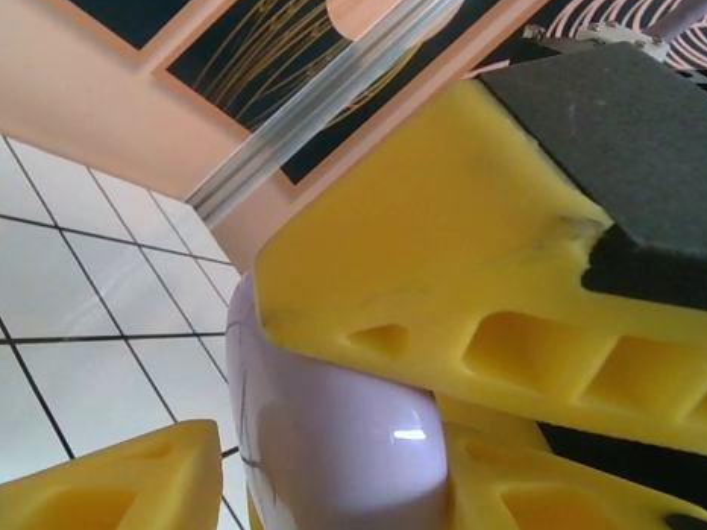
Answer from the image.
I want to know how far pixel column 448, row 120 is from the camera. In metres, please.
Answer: ~0.074 m
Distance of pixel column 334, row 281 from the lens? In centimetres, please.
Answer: ~6.7 cm
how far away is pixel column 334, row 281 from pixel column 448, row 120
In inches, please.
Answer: ~1.0 in
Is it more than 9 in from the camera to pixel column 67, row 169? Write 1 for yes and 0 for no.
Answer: 1
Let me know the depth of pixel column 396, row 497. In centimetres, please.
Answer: ~7.1 cm
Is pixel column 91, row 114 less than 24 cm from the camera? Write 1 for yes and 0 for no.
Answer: 0
